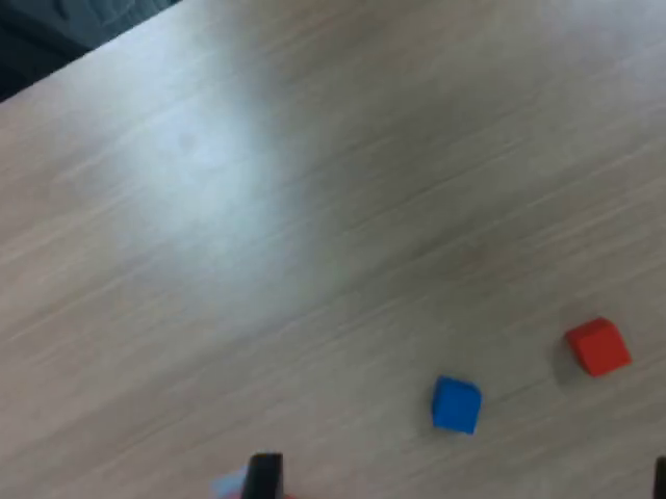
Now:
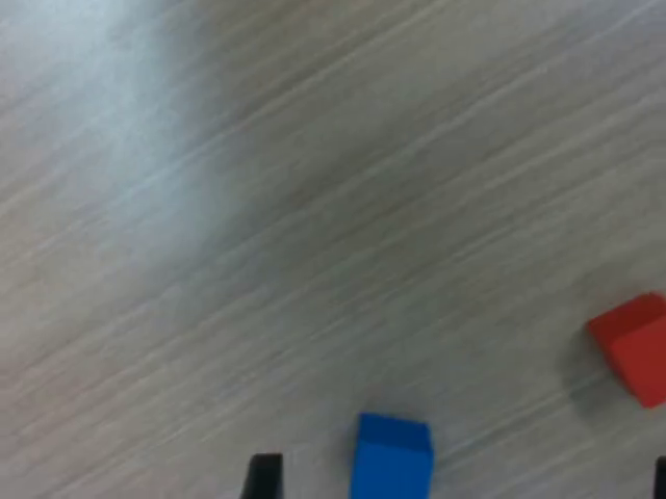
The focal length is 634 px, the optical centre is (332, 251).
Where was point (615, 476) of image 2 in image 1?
[577, 419]
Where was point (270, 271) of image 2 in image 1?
[394, 293]
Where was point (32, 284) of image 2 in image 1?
[262, 292]
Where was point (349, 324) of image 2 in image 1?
[435, 326]
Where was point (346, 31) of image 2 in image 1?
[446, 171]
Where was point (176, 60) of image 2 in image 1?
[354, 179]
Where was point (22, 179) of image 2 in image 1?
[263, 234]
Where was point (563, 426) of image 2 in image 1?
[549, 389]
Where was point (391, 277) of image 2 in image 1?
[461, 301]
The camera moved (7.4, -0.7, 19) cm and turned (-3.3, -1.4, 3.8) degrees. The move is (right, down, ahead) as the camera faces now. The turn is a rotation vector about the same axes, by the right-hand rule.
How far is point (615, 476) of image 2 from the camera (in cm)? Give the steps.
Same point in image 1: (577, 419)
Lens distortion: small
With the camera's turn undone = (577, 419) rotated by (3.3, 1.4, -3.8) degrees = (601, 365)
Shift in y = 365 − 476 = -111 px
Pixels from centre = 365 − 251 = 114 px
Depth = (focal length × move down − pixels from centre × move ahead) ÷ shift = (634 × (-0.7) − 114 × 19) ÷ (-111) = (-443.8 − 2166) ÷ (-111) = -2609.8 ÷ (-111) = 23.5 cm
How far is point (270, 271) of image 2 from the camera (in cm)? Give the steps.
Same point in image 1: (394, 293)
Lens distortion: small
With the camera's turn undone = (394, 293) rotated by (3.3, 1.4, -3.8) degrees = (411, 252)
Shift in x = 411 − 270 = 141 px
Pixels from centre = 411 − 332 = 79 px
Depth = (focal length × move right − pixels from centre × move ahead) ÷ shift = (634 × 7.4 − 79 × 19) ÷ 141 = (4691.6 − 1501) ÷ 141 = 3190.6 ÷ 141 = 22.6 cm
